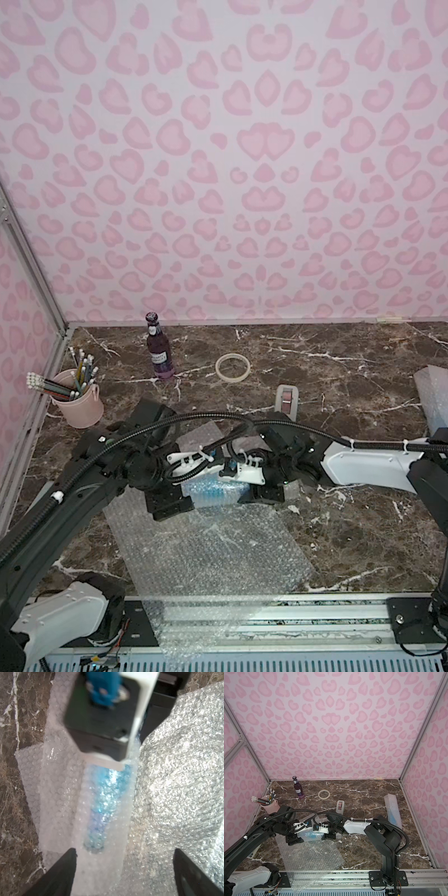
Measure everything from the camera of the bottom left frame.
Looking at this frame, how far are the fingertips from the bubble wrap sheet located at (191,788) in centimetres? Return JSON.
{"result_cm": 16.4}
